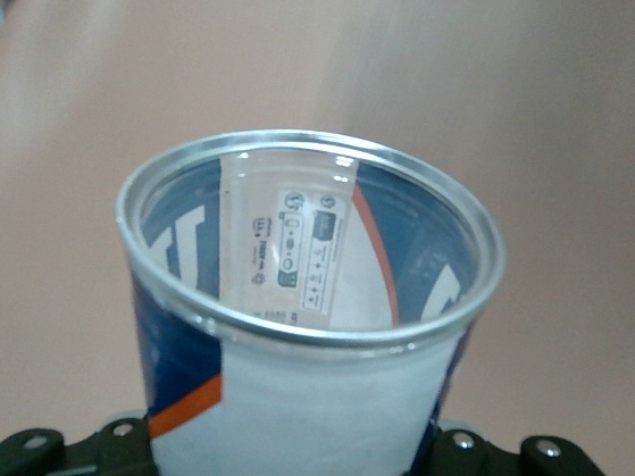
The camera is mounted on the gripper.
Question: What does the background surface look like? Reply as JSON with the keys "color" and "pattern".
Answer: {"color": "tan", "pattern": "plain"}

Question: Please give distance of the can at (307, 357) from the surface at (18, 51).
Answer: 0.390 meters

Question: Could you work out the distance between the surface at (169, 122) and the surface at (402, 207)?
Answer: 0.240 meters

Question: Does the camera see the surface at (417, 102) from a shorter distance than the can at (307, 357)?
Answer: no

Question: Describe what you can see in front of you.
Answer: A clear, round container with a silvery metal rim is in front of me, with a blue, white and orange label wrapped around it. Black gripper parts are at the lower left and right, on either side of it. The background is a plain, blurry tan surface.

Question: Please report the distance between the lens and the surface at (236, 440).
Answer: 0.092 meters

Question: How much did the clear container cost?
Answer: Can't tell from the photo.

